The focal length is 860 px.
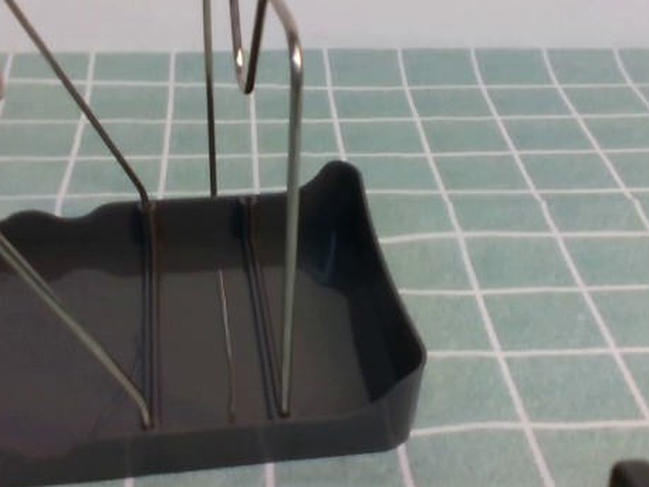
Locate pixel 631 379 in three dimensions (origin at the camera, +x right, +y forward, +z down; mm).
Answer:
(128, 359, 57)

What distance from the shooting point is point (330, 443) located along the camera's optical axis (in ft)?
1.037

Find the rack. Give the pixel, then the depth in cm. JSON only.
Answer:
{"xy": [142, 358], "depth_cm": 35.7}

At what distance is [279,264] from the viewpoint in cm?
41.0

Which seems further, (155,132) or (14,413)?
(155,132)

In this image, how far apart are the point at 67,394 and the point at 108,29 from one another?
320 mm

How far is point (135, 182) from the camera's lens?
43.9 centimetres

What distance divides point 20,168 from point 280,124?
0.147 metres

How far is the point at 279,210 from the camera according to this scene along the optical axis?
0.426 metres

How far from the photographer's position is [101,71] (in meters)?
0.554

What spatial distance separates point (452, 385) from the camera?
13.85 inches

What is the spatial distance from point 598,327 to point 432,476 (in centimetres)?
11.8

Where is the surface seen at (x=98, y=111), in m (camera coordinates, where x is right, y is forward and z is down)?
(-0.133, 0.516, -0.078)

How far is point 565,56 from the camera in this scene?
23.64 inches

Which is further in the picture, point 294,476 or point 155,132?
point 155,132

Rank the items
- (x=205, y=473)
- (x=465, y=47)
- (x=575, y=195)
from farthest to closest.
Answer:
(x=465, y=47) > (x=575, y=195) > (x=205, y=473)

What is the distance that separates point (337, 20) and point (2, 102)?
0.224 m

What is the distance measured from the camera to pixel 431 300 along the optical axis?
39.4 centimetres
